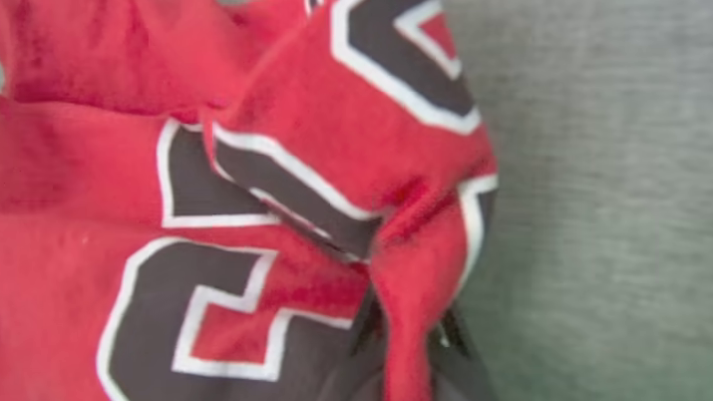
Estimate the distance from the camera to the spot at <521, 37>. Report lengths in centimeters. Answer in a sentence. -> The spot at <521, 37> sits about 10.3cm away.
is the spot at <174, 228> more distant from the lens than the spot at <627, 312> -> yes
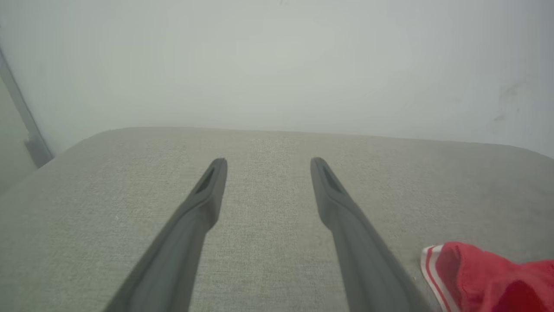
Estimate the distance from the camera to the spot at <184, 81>. Report lengths in centimeters. Answer in a sentence. -> The spot at <184, 81> sits about 56.7cm away.
is the spot at <298, 130> more distant from the lens than the garment at <476, 273> -> yes
